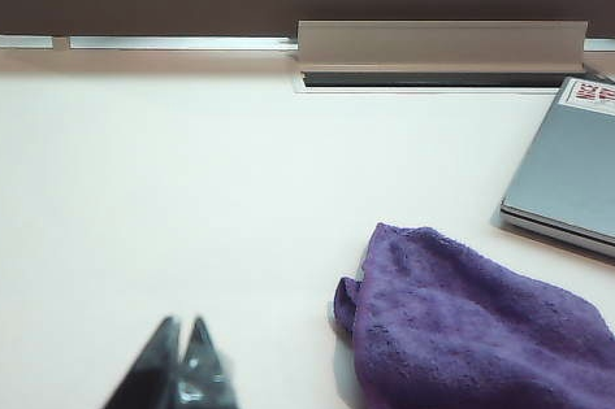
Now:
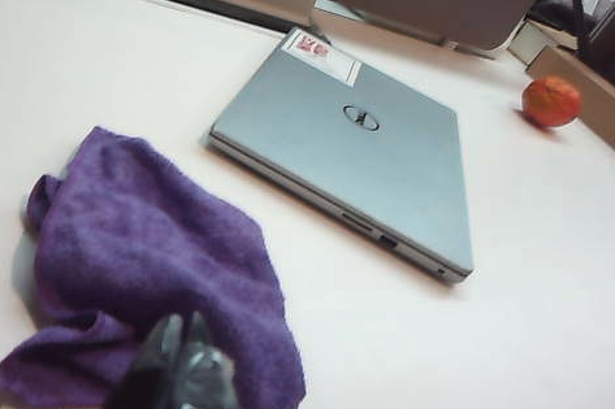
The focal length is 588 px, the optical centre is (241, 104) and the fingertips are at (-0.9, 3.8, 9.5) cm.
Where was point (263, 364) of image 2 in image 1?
out of view
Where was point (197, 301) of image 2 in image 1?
[540, 395]
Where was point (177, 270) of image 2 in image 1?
[508, 363]
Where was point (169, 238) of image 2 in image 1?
[488, 329]
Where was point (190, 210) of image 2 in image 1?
[503, 296]
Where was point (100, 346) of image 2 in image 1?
out of view
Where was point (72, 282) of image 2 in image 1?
[397, 385]
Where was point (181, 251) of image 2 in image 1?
[506, 342]
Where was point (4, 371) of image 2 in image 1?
out of view
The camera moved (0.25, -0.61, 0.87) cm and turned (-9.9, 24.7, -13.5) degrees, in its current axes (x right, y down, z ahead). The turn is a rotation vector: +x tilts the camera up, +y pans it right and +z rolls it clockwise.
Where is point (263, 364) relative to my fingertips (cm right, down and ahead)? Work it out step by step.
Match in image 1: out of view, so can't triangulate
Depth ≈ 26.7 cm
Right of the camera = (x − centre x) × depth / focal length = (263 − 241) × 26.7 / 588 = 1.0 cm
Down from the camera = (y − centre y) × depth / focal length = (364 − 104) × 26.7 / 588 = 11.8 cm
From the fingertips = (right, down, depth) − fingertips = (1.0, 11.8, 26.7) − (-0.9, 3.8, 9.5) = (1.9, 8.0, 17.2) cm
Between the fingers? no
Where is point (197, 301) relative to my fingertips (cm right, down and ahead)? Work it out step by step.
Match in image 1: (540, 395)
Lens distortion: small
Corrected for the turn = (540, 395) rotated by (9.9, -24.7, 13.5) degrees = (204, 282)
Parallax in y = 282 − 301 = -19 px
Pixels from centre = 282 − 104 = 178 px
Depth = (focal length × move down − pixels from centre × move ahead) / parallax = (588 × (-0.61) − 178 × 0.87) / (-19) = (-358.68 − 154.86) / (-19) = -513.54 / (-19) = 27.0 cm
Right of the camera = (x − centre x) × depth / focal length = (197 − 241) × 27.0 / 588 = -2.0 cm
Down from the camera = (y − centre y) × depth / focal length = (301 − 104) × 27.0 / 588 = 9.0 cm
From the fingertips = (right, down, depth) − fingertips = (-2.0, 9.0, 27.0) − (-0.9, 3.8, 9.5) = (-1.1, 5.2, 17.5) cm
Between the fingers? no
